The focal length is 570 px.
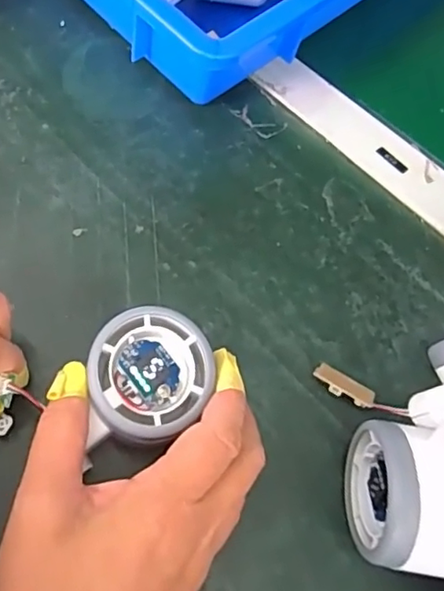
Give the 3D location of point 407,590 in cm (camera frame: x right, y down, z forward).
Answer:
(8.3, 13.1, 31.1)

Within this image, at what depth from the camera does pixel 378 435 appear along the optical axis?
0.968ft

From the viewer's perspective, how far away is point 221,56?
12.05 inches

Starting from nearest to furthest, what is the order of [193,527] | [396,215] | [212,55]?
[193,527] → [212,55] → [396,215]

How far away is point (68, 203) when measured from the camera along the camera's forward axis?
34.3cm

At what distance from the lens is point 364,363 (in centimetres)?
34.4

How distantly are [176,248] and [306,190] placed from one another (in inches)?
3.81

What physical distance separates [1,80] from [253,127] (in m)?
0.181

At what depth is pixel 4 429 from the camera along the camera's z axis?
0.289 meters

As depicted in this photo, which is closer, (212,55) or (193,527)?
(193,527)

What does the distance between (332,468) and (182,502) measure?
10.7cm

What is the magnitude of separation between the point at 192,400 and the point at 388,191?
206mm

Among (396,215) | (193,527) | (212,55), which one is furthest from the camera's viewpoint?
(396,215)

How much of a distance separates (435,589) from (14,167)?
1.035 ft

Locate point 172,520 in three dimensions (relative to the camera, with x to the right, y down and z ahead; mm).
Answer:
(-21, 82, 239)

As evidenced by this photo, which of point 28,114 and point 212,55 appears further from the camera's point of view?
point 28,114

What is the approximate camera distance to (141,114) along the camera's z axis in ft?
1.217

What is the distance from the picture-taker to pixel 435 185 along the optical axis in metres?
0.389

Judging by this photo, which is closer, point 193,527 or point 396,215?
point 193,527

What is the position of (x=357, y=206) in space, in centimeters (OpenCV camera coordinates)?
(8.7, -6.3, 37.8)

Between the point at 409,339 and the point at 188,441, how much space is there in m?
0.162

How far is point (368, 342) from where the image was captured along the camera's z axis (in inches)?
13.76

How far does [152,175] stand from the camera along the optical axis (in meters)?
0.358
